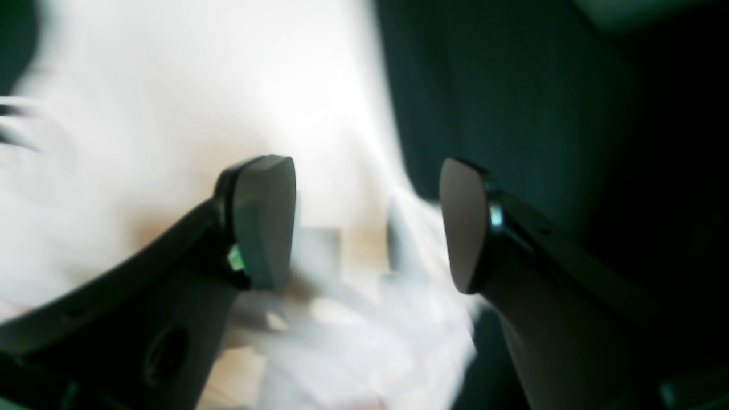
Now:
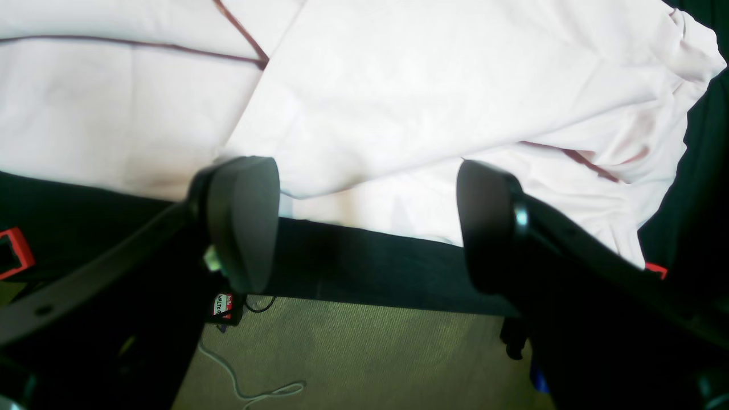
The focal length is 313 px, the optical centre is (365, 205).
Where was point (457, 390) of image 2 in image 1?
out of view
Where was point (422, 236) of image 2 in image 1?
out of view
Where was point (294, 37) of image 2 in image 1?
out of view
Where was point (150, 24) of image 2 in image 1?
out of view
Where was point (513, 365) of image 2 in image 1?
out of view
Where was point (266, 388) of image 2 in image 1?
out of view
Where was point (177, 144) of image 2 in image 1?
out of view
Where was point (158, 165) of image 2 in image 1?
out of view
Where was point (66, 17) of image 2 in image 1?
out of view
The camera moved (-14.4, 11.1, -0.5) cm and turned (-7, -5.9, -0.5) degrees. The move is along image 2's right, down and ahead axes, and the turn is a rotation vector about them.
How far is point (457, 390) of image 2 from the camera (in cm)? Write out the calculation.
Match in image 1: out of view, so can't triangulate
Depth ≈ 118.5 cm
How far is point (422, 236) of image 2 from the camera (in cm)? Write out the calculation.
Match in image 1: out of view, so can't triangulate
Depth ≈ 22.4 cm
